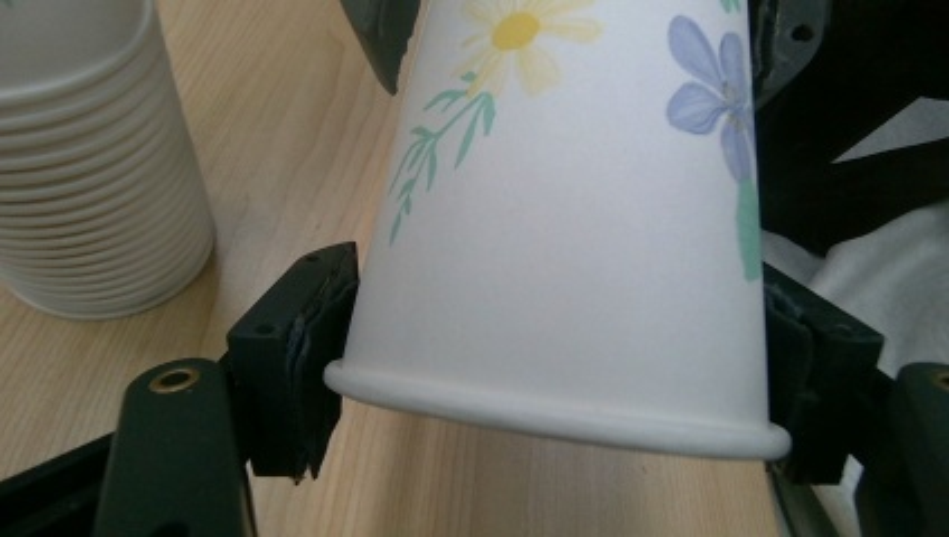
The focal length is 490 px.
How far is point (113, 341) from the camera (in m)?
0.175
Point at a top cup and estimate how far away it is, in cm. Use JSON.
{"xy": [68, 39], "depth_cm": 10.4}
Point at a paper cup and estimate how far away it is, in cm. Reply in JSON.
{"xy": [558, 318], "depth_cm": 6.1}
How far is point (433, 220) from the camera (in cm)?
7.0
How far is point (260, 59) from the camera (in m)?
0.267
